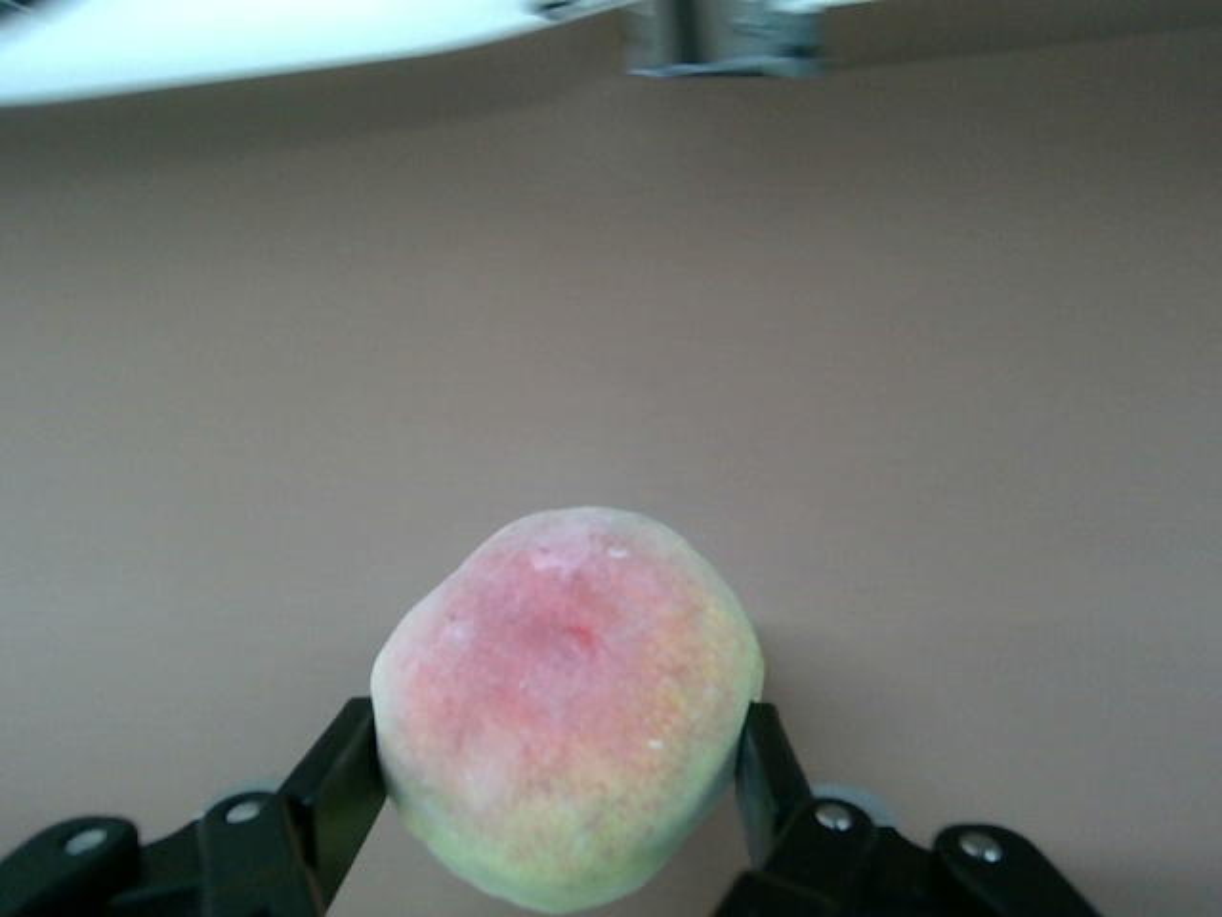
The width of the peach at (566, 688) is 0.070 m.
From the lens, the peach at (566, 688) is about 0.121 m away.
